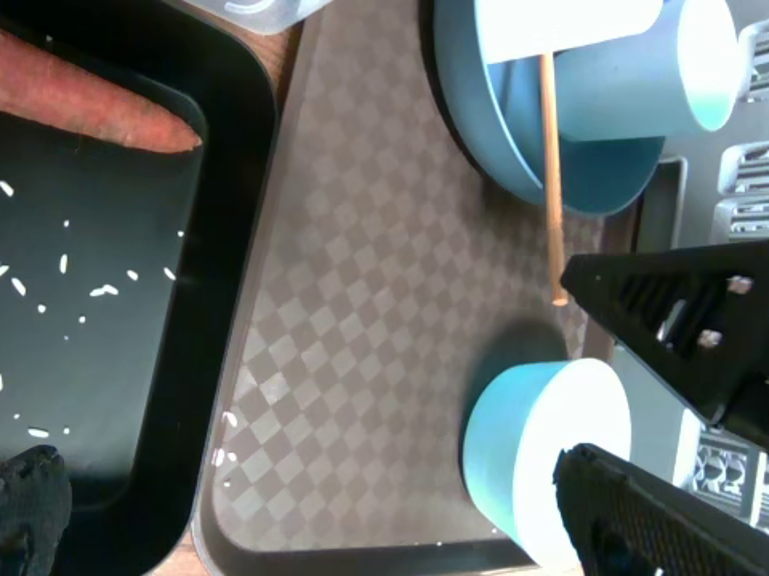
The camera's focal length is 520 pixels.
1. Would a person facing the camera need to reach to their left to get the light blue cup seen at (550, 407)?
yes
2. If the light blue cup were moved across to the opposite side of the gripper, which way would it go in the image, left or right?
left
